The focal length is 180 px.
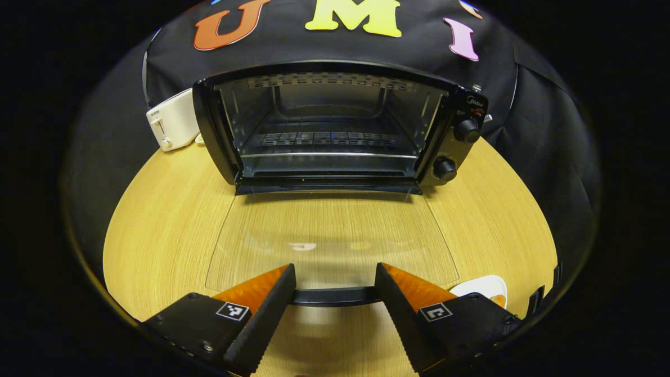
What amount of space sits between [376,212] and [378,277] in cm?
10.5

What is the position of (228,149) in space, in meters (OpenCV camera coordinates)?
(-0.129, -0.054, 0.186)

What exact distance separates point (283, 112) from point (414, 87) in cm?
25.2

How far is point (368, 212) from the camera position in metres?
0.22

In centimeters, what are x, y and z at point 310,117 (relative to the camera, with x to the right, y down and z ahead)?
(-4.7, -15.4, 31.7)

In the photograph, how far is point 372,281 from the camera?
15.9 centimetres

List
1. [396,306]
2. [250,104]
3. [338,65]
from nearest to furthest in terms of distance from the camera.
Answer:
[396,306] → [338,65] → [250,104]

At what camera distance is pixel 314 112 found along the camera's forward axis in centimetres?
32.2

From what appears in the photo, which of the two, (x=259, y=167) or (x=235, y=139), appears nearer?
(x=235, y=139)

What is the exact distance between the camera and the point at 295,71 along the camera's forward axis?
0.12m

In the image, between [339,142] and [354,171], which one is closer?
[354,171]

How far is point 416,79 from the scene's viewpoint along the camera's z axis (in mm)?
128

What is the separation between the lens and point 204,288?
13.3 centimetres

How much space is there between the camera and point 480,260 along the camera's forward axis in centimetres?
16.4

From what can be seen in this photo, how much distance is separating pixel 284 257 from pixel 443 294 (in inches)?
6.18

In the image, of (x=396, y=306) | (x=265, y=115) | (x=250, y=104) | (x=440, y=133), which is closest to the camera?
(x=396, y=306)

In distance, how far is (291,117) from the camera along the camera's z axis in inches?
12.25

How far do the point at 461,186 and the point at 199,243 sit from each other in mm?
418

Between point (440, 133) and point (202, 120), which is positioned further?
point (440, 133)

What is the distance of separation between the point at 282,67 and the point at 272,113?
193 millimetres

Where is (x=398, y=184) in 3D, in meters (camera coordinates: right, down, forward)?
(0.084, -0.007, 0.226)

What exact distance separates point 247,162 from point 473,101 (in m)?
0.28

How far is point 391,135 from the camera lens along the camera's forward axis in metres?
0.27
